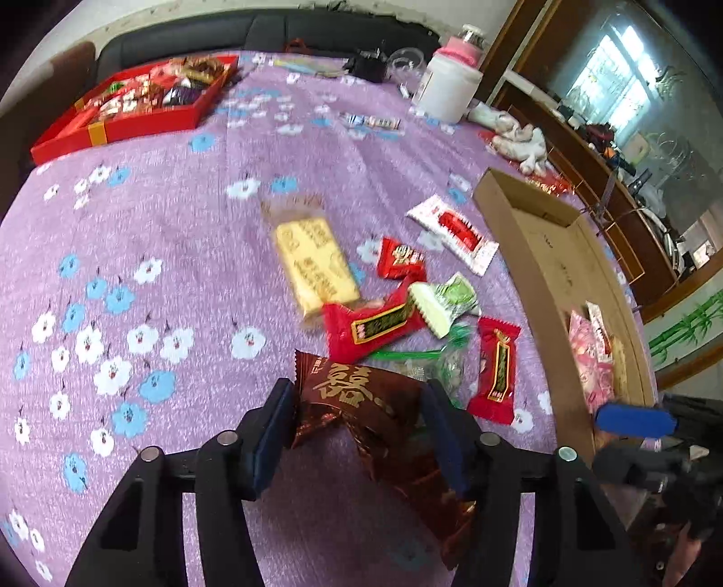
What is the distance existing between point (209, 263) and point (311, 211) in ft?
0.247

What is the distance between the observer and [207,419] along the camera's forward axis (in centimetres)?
11.4

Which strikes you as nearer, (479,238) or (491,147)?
(479,238)

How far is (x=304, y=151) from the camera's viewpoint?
0.216 meters

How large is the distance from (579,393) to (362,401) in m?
0.159

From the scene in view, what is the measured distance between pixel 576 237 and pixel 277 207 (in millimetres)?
395

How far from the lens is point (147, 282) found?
0.132 metres

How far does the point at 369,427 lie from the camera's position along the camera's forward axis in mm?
101

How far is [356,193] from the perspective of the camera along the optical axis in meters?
0.207

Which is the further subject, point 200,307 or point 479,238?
point 479,238

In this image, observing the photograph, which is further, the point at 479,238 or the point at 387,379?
the point at 479,238

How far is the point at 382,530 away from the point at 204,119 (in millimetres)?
384

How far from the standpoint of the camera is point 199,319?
0.134 m

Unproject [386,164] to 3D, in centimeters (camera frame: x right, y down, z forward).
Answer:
(2.7, -13.8, 23.4)

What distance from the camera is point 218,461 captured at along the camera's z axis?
0.061m

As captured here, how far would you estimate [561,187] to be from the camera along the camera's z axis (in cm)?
34.5

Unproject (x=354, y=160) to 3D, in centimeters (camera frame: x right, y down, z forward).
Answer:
(-0.3, -13.6, 22.5)

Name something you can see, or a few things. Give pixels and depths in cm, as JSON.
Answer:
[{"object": "purple flowered cloth", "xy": [180, 235], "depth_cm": 15.1}]
